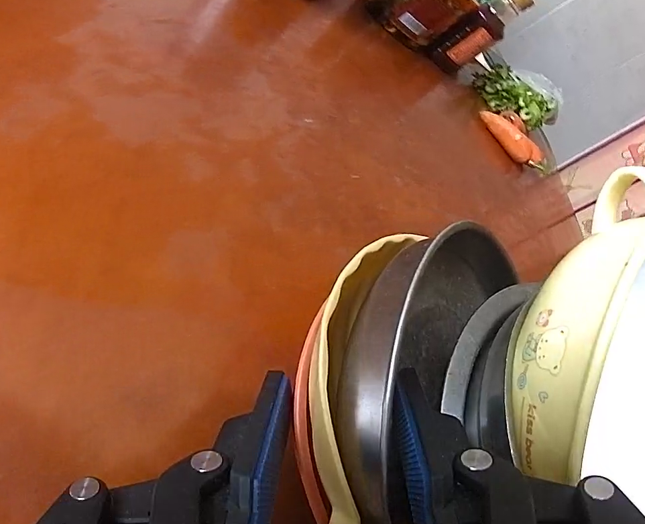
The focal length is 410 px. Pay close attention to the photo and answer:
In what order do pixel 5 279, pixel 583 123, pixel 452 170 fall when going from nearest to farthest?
pixel 5 279 < pixel 452 170 < pixel 583 123

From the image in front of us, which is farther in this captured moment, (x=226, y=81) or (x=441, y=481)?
(x=226, y=81)

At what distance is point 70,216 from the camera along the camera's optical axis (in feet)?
0.39

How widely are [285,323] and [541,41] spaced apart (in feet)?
4.82

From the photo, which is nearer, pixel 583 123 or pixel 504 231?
pixel 504 231

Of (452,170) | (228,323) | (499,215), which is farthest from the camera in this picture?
(499,215)

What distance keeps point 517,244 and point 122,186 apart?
0.35 meters

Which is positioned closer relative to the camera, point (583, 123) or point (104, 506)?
point (104, 506)

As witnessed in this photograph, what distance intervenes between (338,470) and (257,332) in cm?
6.6

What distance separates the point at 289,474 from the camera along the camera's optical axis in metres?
0.13

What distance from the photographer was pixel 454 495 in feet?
0.23

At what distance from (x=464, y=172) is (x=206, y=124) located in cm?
25.2

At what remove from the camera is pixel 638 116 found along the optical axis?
1.35 metres

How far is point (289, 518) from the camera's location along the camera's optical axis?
12.1 cm

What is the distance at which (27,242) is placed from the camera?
10.4cm

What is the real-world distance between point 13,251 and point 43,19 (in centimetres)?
11.9

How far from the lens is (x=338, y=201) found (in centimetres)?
21.0

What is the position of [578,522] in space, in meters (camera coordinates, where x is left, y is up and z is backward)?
(-0.051, -0.052, -0.058)

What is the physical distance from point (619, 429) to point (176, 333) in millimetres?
173

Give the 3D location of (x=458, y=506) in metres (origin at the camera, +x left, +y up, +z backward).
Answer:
(-0.026, -0.048, -0.068)

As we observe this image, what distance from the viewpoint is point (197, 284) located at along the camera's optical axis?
14.0 centimetres

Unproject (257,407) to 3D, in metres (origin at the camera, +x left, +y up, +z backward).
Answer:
(0.017, -0.037, -0.100)

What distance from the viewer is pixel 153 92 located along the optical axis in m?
0.16
